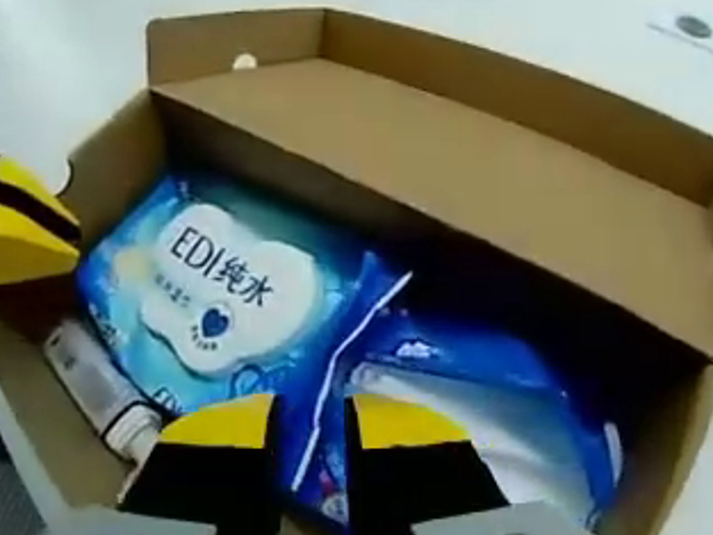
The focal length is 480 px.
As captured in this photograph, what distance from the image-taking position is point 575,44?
334mm

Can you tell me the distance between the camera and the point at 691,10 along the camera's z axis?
13.41 inches

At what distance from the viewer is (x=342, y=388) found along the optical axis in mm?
173

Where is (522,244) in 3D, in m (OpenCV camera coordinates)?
(0.056, -0.006, 0.155)

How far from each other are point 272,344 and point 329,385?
0.127 feet

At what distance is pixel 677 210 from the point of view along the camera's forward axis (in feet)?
0.689

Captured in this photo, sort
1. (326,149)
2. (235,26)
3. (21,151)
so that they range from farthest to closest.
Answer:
1. (21,151)
2. (235,26)
3. (326,149)

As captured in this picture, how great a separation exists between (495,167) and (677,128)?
11.9cm

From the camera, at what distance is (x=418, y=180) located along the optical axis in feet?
0.607

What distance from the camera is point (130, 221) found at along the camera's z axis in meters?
0.258

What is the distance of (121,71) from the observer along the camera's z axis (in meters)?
0.432

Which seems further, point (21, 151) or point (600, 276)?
point (21, 151)

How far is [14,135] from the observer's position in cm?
41.0

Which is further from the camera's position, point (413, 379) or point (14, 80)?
point (14, 80)

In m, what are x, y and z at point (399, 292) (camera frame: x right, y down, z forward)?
(0.016, 0.010, 0.182)

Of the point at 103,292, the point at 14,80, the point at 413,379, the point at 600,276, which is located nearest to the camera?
the point at 600,276

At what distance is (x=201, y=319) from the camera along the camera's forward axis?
21.4 cm

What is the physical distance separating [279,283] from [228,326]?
30 mm

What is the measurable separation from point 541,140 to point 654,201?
7.8 centimetres

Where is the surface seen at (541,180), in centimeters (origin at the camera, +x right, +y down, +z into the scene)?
(8.6, -3.7, 20.9)

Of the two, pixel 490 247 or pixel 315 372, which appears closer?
pixel 490 247

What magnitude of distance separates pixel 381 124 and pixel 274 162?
0.205 ft

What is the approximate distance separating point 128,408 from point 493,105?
0.267 metres
